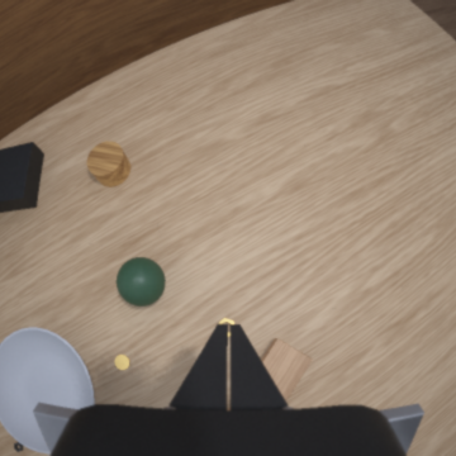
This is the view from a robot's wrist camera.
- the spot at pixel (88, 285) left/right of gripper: left
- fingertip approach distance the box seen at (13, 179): 27 cm
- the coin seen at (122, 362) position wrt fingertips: left by 13 cm / down by 15 cm / forward by 17 cm
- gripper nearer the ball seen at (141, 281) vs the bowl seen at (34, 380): the ball
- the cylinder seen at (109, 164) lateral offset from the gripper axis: left by 15 cm
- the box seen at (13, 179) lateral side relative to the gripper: left
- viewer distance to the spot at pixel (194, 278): 41 cm
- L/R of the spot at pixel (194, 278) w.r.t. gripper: left
